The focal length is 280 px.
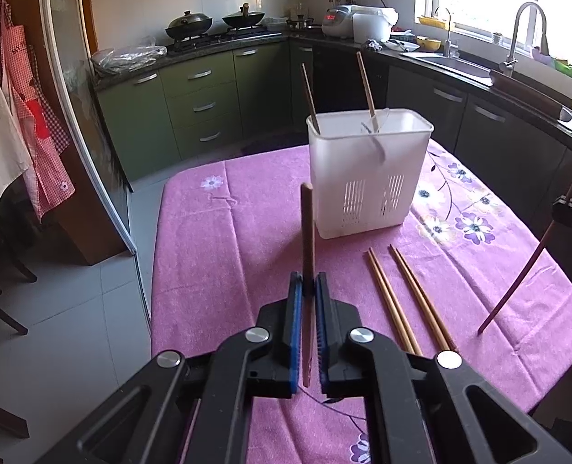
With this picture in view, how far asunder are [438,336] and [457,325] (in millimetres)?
33

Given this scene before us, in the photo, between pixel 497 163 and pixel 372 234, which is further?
pixel 497 163

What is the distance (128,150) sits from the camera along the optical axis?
154.9cm

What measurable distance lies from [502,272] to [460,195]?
17.3 cm

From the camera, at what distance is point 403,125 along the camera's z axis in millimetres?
323

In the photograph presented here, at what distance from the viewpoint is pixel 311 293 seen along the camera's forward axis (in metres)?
0.121

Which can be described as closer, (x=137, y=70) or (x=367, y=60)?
(x=367, y=60)

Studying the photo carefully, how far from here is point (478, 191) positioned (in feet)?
1.422

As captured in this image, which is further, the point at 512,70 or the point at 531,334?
the point at 512,70

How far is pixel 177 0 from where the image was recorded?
55.33 inches

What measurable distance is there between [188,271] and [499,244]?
1.519ft

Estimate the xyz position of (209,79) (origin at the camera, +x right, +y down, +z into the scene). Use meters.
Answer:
(-0.495, -0.936, 1.517)

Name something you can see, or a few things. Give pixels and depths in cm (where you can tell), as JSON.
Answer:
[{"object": "dark chopstick", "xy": [534, 254]}, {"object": "light wooden chopstick", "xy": [307, 228], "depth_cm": 12.0}, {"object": "sink", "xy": [469, 64], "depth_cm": 97.2}, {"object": "white slotted utensil holder", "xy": [369, 173], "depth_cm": 31.1}]

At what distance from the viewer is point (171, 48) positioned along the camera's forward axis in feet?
4.925

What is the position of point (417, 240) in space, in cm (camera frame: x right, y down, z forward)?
(18.6, 1.5, 37.0)

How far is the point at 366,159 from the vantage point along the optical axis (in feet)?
0.967

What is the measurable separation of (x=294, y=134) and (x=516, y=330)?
1995 millimetres

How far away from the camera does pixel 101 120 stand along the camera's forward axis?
1355 mm
